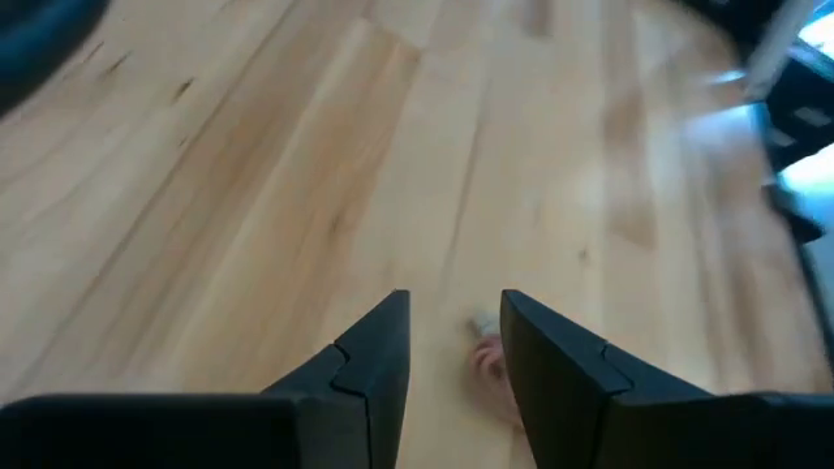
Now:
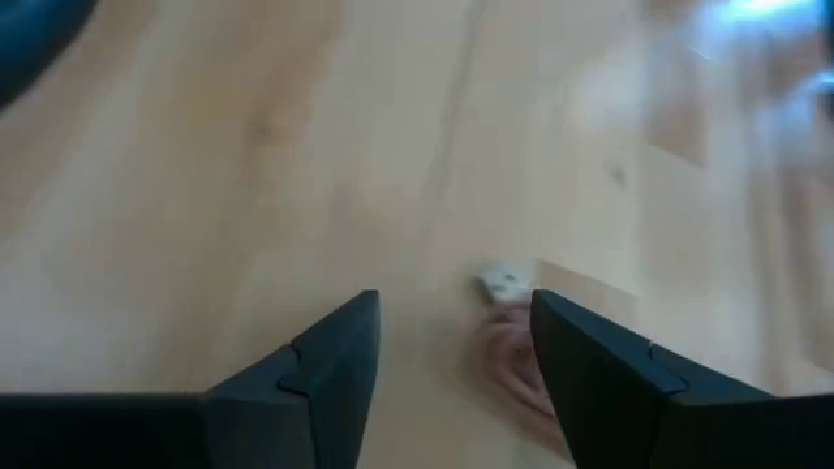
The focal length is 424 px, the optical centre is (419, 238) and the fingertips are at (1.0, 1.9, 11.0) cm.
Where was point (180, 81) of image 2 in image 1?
[290, 200]
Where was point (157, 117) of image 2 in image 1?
[276, 224]
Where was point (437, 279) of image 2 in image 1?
[443, 321]
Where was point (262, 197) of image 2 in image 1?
[334, 271]
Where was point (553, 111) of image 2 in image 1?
[535, 210]
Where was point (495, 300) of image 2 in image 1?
[482, 333]
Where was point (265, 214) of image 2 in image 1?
[335, 281]
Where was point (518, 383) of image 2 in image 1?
[498, 395]
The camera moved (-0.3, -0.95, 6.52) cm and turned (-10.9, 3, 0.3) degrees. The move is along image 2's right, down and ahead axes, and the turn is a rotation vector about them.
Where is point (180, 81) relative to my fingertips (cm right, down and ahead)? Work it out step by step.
Match in image 1: (290, 200)
Lens distortion: small
Without the rotation = (290, 200) rotated by (10.9, -3, -0.3) degrees = (260, 116)
Shift in x = 260 - 180 = 80 px
Pixels from centre = 260 - 419 = -159 px
Depth = (focal length * move right - pixels from centre * move ahead) / shift = (424 * (-0.3) - (-159) * 6.52) / 80 = (-127.2 - (-1036.68)) / 80 = 909.48 / 80 = 11.4 cm
Right of the camera = (x - centre x) * depth / focal length = (180 - 419) * 11.4 / 424 = -6.4 cm
Down from the camera = (y - centre y) * depth / focal length = (81 - 238) * 11.4 / 424 = -4.2 cm
Offset = (right, down, depth) - fingertips = (-6.4, -4.2, 11.4) - (1.0, 1.9, 11.0) = (-7.4, -6.1, 0.4) cm
Would the fingertips close on that exact spot? no
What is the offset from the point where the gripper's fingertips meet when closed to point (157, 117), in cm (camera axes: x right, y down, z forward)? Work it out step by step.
Match in image 1: (276, 224)
Lens distortion: small
Without the rotation = (276, 224) rotated by (10.9, -3, -0.3) degrees = (247, 141)
Shift in x = 247 - 157 = 90 px
Pixels from centre = 247 - 419 = -172 px
Depth = (focal length * move right - pixels from centre * move ahead) / shift = (424 * (-0.3) - (-172) * 6.52) / 90 = (-127.2 - (-1121.44)) / 90 = 994.24 / 90 = 11.0 cm
Right of the camera = (x - centre x) * depth / focal length = (157 - 419) * 11.0 / 424 = -6.8 cm
Down from the camera = (y - centre y) * depth / focal length = (117 - 238) * 11.0 / 424 = -3.1 cm
Offset = (right, down, depth) - fingertips = (-6.8, -3.1, 11.0) - (1.0, 1.9, 11.0) = (-7.8, -5.0, 0.0) cm
Would the fingertips close on that exact spot? no
